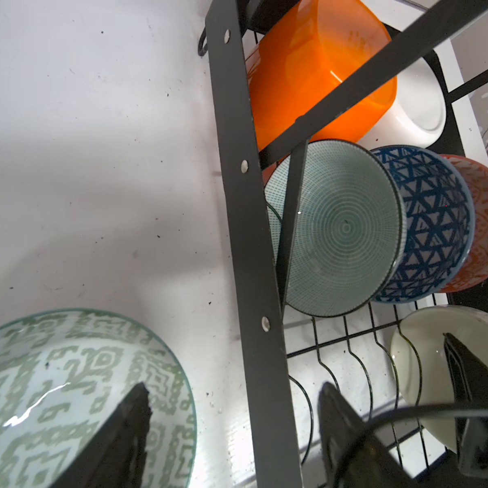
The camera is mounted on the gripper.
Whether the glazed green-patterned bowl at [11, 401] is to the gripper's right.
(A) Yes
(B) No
(B)
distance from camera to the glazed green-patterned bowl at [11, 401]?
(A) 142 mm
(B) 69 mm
(A)
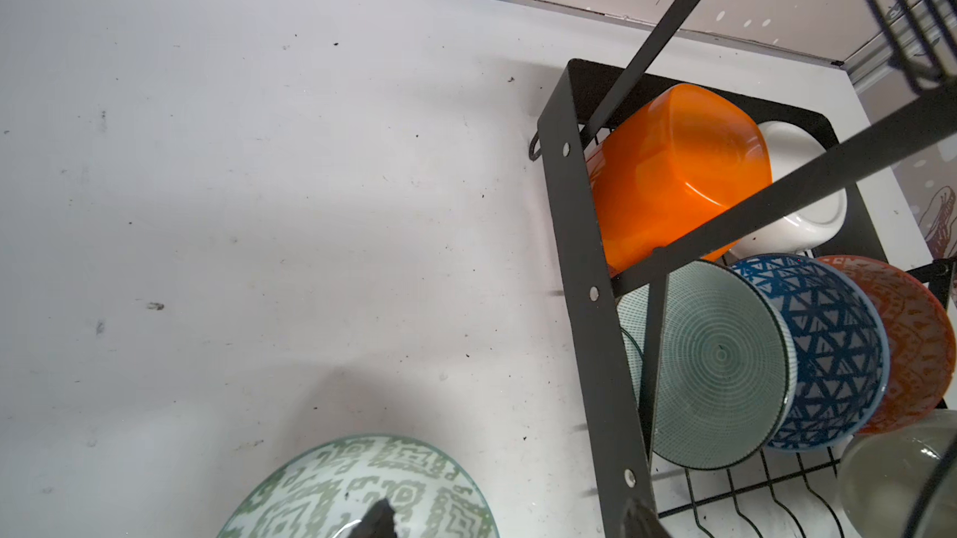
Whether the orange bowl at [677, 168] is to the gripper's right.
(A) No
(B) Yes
(B)
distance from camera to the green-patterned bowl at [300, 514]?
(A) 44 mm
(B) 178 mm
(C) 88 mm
(B)
